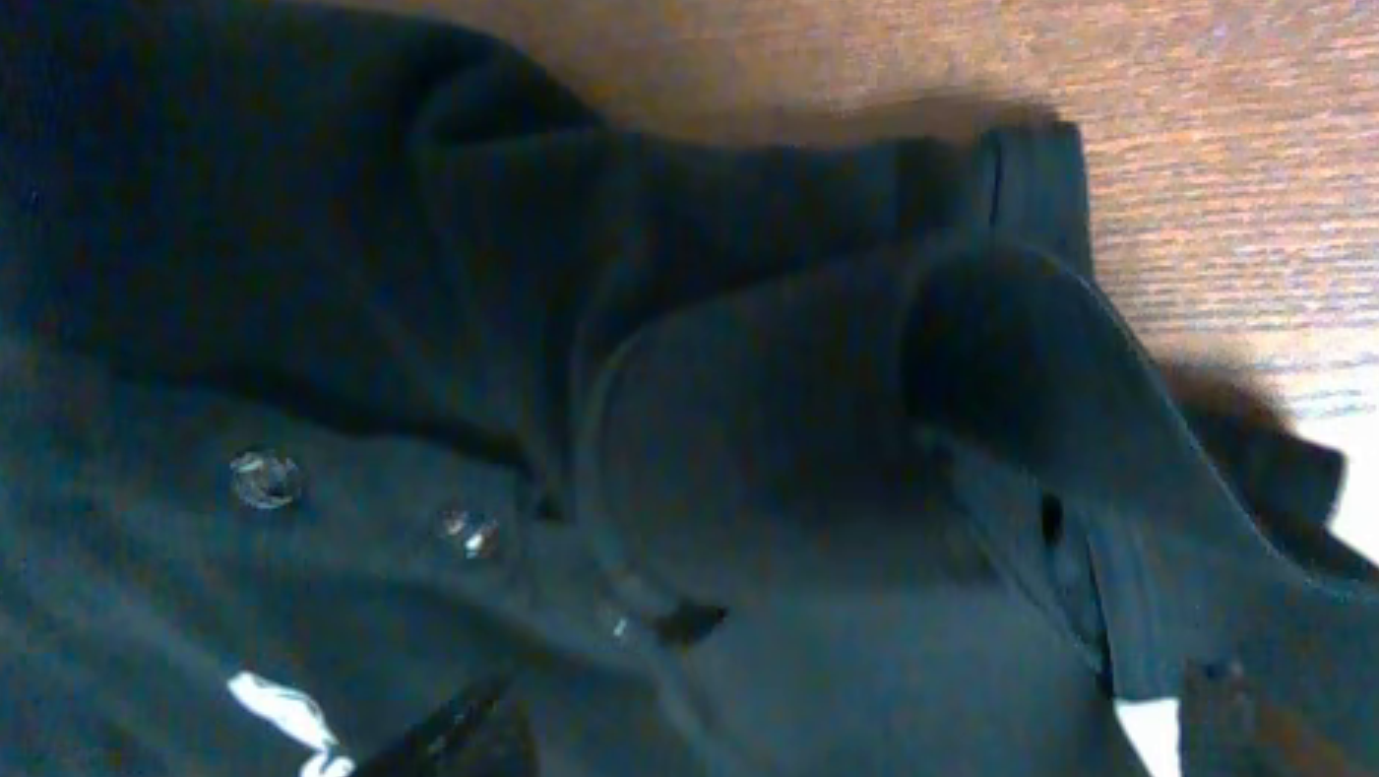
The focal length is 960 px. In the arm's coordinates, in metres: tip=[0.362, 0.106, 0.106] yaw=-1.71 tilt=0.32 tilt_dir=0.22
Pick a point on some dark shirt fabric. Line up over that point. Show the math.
Dark shirt fabric: pixel (748, 459)
Spot straight below the gripper: (871, 527)
Error right in the picture ≈ -0.021 m
Error up in the picture ≈ 0.012 m
Picture right, in the arm's axes = (cos(yaw), sin(yaw)) = (cos(-1.71), sin(-1.71)) = (-0.139, -0.990)
Picture up, in the arm's axes = (-sin(yaw), cos(yaw)) = (0.990, -0.139)
Move = error right * picture right + error up * picture up = -0.021 * (-0.139, -0.990) + 0.012 * (0.990, -0.139) = (0.015, 0.019) m
New position = tip + move = (0.362, 0.106) + (0.015, 0.019) = (0.377, 0.125) m
Length of the move = sqrt(0.015^2 + 0.019^2) = 0.024 m
Already lined up (within 0.02 m)? 0.024 >= 0.02, so no
